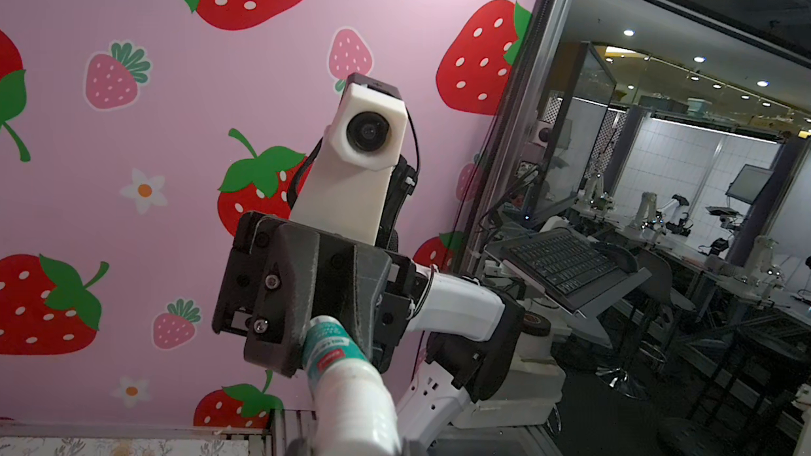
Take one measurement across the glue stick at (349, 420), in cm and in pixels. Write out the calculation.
Actual size ≈ 1.6 cm
Opposite edges: (317, 423), (396, 417)
Apparent size = √((396 − 317)² + (423 − 417)²) = 79 px
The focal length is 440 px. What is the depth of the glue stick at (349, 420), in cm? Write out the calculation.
Distance from the camera = focal length × actual size / apparent size = 440 × 1.6 / 79 = 8.9 cm
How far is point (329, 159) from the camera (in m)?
0.236
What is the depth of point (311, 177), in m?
0.242
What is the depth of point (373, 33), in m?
0.629
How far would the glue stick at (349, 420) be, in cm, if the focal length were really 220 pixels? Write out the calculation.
Distance from the camera = focal length × actual size / apparent size = 220 × 1.6 / 79 = 4.5 cm
